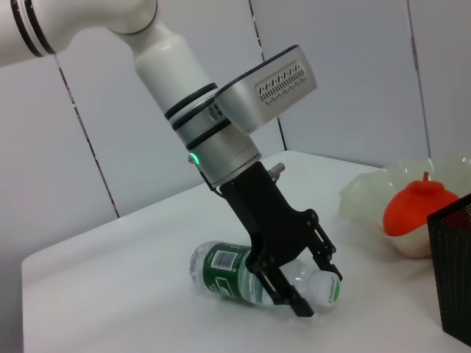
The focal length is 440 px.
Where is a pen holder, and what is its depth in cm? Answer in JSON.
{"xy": [453, 235], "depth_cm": 32.4}
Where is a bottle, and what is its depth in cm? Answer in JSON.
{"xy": [218, 270], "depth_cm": 48.5}
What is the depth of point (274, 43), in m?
0.898
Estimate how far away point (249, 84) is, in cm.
33.7
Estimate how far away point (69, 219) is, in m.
0.876
